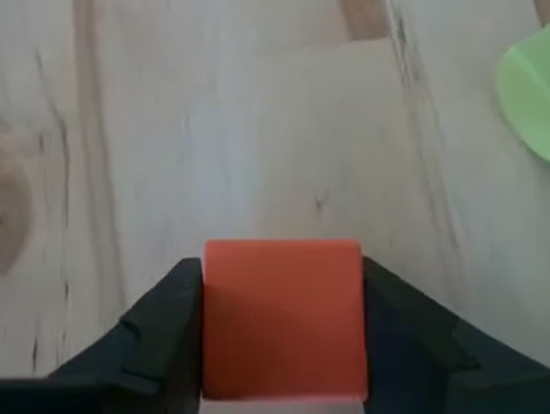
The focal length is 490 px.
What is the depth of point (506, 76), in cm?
12.4
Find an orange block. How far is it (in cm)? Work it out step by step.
Pixel: (284, 353)
Endpoints: (284, 241), (284, 398)
Apparent size = 398 - 241 = 157 px
Physical size ≈ 2.8 cm
Distance = focal length · physical size / apparent size = 490 · 2.8 / 157 = 8.7 cm
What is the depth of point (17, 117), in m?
0.130
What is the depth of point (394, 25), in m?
0.137
